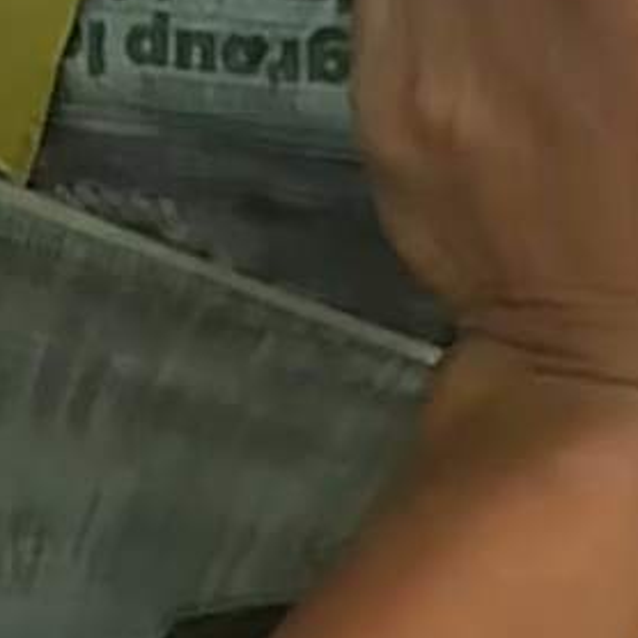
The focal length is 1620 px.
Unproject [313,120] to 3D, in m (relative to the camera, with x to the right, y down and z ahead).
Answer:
(-0.001, -0.044, 0.359)

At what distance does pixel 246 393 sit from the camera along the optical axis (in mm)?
566

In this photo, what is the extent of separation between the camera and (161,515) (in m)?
0.650

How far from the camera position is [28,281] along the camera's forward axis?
1.692 feet

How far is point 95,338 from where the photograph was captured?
55.4 cm

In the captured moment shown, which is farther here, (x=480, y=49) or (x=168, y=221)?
(x=168, y=221)

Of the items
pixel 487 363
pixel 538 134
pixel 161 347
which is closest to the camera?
pixel 538 134

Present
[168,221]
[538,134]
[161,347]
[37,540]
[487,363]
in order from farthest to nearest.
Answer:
1. [37,540]
2. [161,347]
3. [168,221]
4. [487,363]
5. [538,134]

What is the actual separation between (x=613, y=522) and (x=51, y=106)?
0.537ft

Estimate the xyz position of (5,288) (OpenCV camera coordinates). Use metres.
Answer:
(-0.103, -0.010, 0.532)

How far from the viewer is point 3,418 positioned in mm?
608

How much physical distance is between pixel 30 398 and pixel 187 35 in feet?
0.872

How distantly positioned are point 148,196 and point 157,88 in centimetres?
5.0

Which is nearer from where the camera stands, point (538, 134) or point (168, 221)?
point (538, 134)

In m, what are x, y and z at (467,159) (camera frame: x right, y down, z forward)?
(0.029, -0.031, 0.313)

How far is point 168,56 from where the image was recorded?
0.365 m

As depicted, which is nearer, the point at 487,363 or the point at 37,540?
the point at 487,363

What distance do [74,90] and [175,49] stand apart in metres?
0.030

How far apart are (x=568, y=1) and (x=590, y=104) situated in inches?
0.82

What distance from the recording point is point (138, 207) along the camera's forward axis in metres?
0.422

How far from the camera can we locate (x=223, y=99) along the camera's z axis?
1.193ft

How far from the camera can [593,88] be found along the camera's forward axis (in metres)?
0.290
